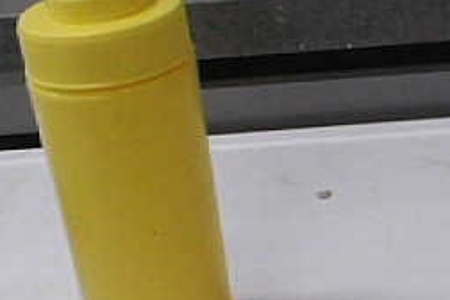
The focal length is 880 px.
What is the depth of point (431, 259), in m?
0.445
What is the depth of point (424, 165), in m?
0.532
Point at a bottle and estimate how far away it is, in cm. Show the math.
Location: (108, 47)
Edges: (41, 136), (200, 100)
Span in pixels = √((200 - 41)² + (136 - 100)²) = 163 px
Physical span ≈ 5.9 cm
Distance = focal length · physical span / span in pixels = 880 · 5.9 / 163 = 31.9 cm
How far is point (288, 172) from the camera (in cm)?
54.0
